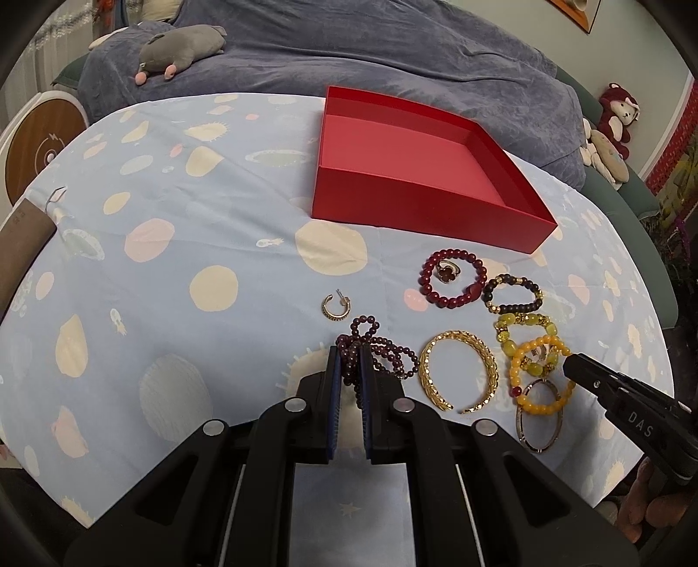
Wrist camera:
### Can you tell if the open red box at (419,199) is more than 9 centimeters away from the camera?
Yes.

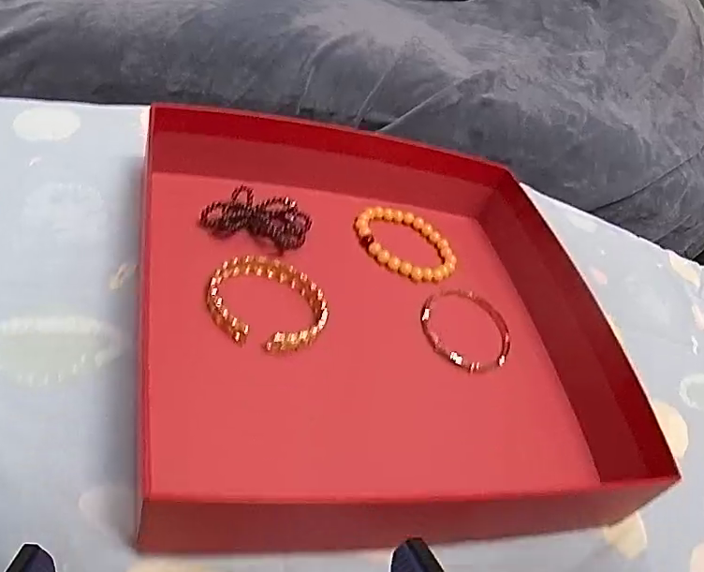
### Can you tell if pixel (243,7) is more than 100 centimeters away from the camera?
No.

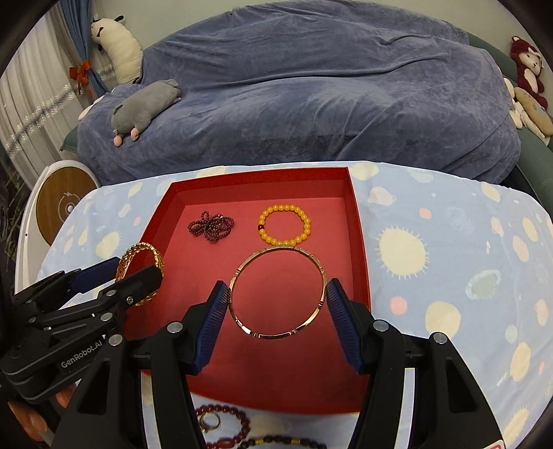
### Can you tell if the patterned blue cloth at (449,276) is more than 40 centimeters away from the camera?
No.

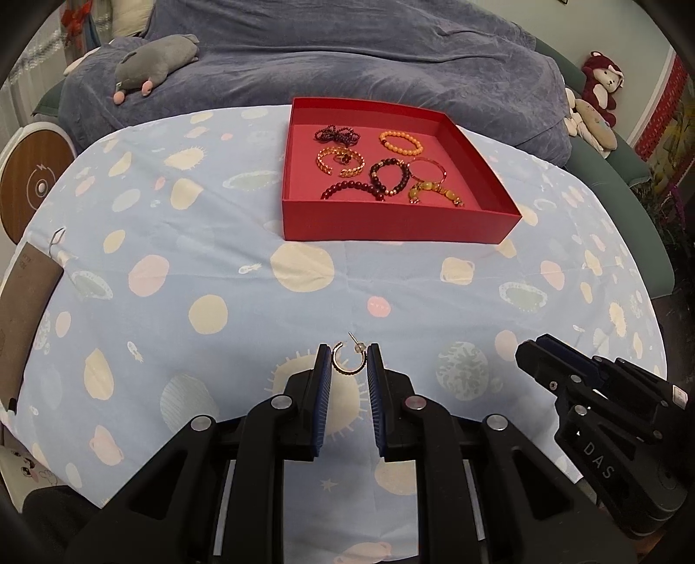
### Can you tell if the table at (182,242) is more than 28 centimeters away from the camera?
No.

